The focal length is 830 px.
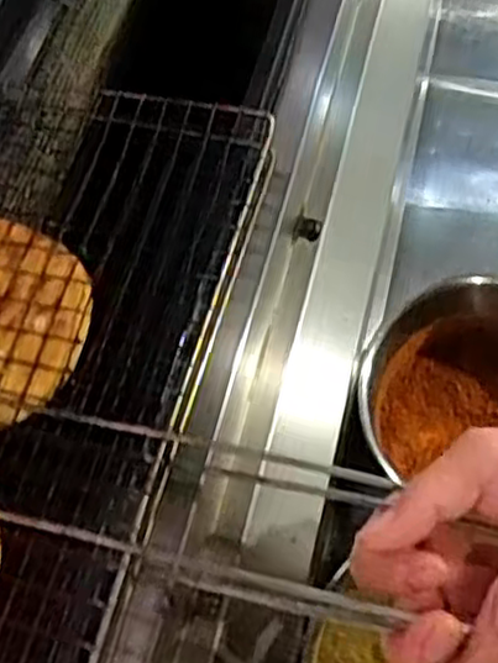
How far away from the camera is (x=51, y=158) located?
0.601 m

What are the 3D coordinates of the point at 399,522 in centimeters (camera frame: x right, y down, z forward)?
(5.8, 7.1, 33.3)

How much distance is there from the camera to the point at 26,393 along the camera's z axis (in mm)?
396

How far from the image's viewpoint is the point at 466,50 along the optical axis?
0.724 meters

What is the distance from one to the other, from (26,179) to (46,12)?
0.125 metres

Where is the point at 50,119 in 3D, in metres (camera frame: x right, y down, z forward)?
(-0.143, -0.153, 0.599)

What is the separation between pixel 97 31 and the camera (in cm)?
62.6

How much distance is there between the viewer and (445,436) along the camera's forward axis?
573 mm

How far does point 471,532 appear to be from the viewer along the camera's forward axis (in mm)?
358

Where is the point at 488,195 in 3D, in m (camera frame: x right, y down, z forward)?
(0.203, -0.114, 0.686)

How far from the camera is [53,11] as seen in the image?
59.2 cm

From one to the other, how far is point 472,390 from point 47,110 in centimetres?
35.9

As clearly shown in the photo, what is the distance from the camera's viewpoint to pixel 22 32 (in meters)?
0.579

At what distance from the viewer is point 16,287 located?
0.417 metres
